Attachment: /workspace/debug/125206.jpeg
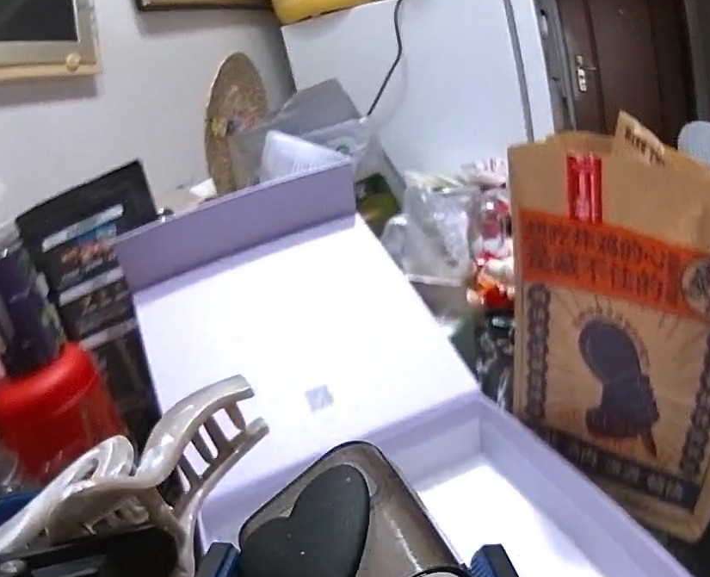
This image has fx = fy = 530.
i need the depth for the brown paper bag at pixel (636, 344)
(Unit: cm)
26.8
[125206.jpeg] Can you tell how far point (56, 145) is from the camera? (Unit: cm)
61.4
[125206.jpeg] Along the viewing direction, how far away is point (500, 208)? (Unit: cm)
74.0
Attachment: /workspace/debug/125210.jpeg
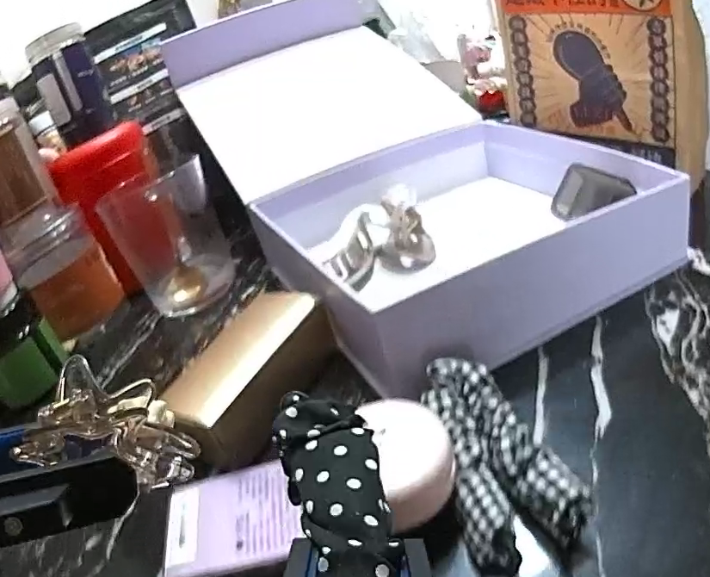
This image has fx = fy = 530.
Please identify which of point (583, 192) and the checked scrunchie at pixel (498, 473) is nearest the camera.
checked scrunchie at pixel (498, 473)
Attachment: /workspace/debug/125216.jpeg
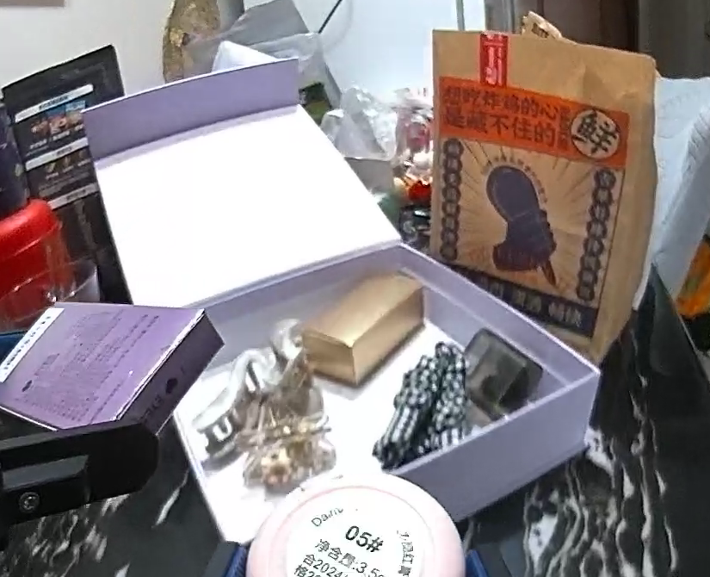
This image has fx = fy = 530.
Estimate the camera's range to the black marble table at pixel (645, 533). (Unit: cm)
23.5
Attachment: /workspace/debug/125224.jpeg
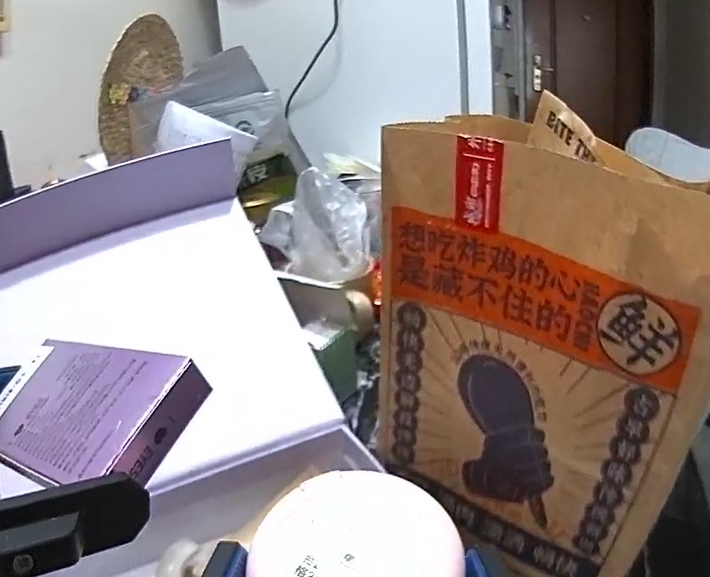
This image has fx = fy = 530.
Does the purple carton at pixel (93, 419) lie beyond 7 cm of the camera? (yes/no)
yes
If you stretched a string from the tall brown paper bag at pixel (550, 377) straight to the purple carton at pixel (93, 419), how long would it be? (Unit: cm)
17.3
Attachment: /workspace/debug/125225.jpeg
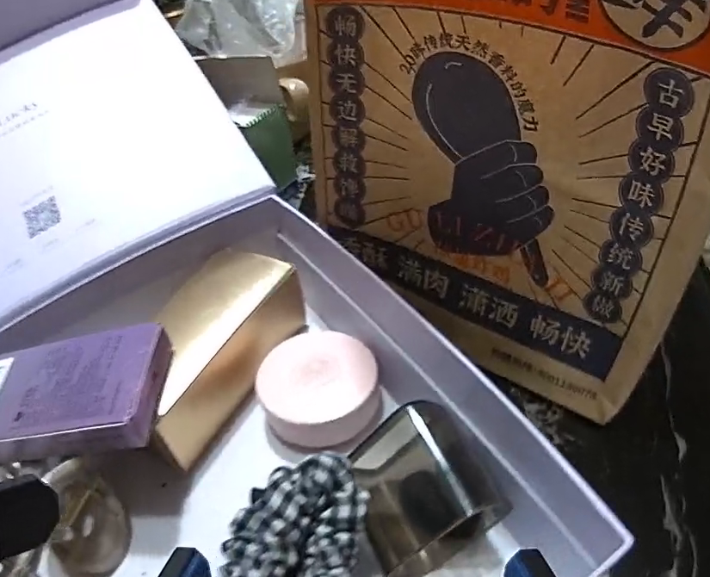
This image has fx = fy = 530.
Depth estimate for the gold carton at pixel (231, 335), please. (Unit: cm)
21.0
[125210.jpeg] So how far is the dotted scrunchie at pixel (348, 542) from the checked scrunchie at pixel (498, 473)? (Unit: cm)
9.8
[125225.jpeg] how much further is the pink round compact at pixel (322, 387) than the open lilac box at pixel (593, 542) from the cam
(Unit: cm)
7.7
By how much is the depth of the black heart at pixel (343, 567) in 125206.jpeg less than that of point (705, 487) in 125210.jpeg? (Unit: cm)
7.8
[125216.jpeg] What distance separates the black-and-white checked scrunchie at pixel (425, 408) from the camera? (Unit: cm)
28.7
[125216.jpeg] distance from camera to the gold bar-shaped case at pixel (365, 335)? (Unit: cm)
36.4
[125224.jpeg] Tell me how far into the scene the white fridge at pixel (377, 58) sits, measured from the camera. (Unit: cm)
90.0
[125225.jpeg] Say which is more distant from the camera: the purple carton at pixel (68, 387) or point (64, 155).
point (64, 155)
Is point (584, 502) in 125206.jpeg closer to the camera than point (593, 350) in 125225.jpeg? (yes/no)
no
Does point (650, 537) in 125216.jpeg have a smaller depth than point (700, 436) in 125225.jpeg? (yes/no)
no
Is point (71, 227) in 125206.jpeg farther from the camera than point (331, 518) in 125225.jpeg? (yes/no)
yes
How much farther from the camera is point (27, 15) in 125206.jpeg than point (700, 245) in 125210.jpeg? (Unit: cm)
21.8
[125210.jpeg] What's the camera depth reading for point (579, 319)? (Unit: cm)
26.7
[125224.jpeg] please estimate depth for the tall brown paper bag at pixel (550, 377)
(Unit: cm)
20.8
